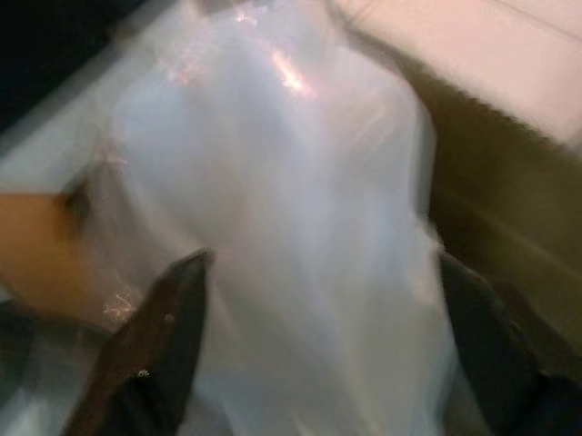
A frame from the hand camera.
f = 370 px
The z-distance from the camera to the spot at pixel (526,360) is 0.07m.
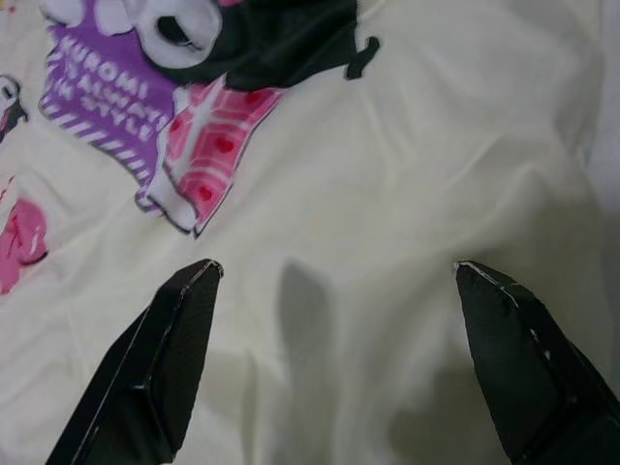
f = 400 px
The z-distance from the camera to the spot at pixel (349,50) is 0.17m.
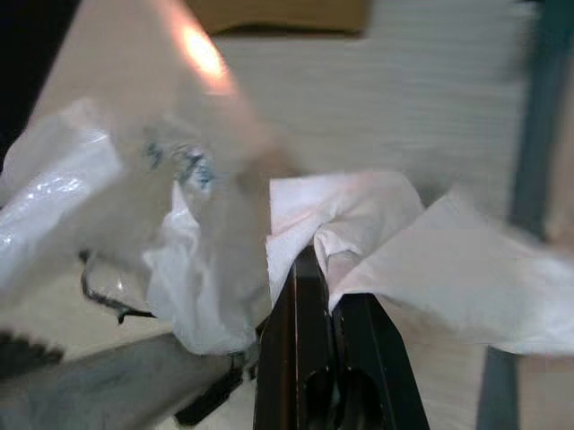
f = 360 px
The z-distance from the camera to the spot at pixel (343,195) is 0.12m.
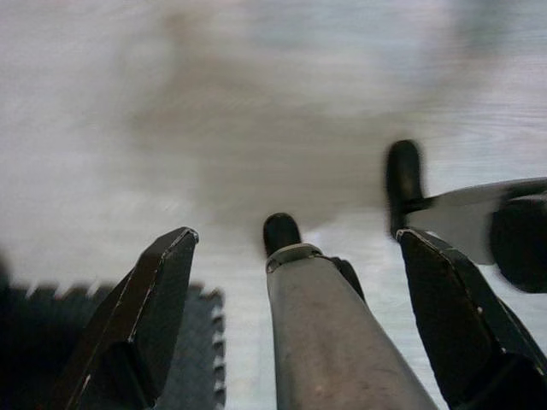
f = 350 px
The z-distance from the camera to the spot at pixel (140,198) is 0.57m.
